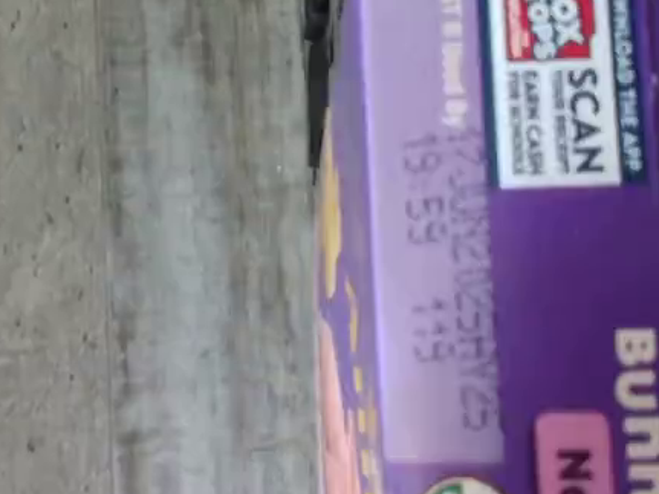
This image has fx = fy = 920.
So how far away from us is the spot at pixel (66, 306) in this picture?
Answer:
366 mm
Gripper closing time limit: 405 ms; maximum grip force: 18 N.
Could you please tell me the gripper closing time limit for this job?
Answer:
405 ms
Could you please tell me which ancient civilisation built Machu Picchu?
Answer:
The Inca
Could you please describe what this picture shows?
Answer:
A close-up view shows the side of a purple printed package with a date stamp and a scan label, next to a grey, wood-grained surface, with a dark gripper tip at the top.
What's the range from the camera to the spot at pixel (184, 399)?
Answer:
367 mm
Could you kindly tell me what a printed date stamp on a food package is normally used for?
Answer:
It normally shows by when the product is best used.
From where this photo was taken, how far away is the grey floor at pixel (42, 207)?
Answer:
369 mm
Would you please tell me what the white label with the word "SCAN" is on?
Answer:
It is on the purple box.
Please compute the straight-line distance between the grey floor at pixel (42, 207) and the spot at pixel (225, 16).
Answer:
110 mm
